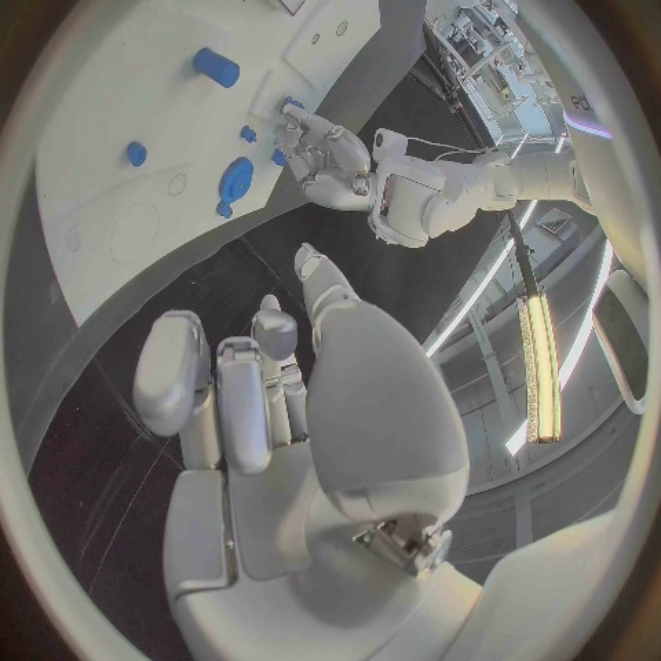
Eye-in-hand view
estimated depth of pixel 455,360 = 2.5m.
straight-line distance pixel 455,360 to pixel 471,394 = 0.5m.
less depth (pixel 260,244 vs pixel 347,236) = Pixel 260,244.
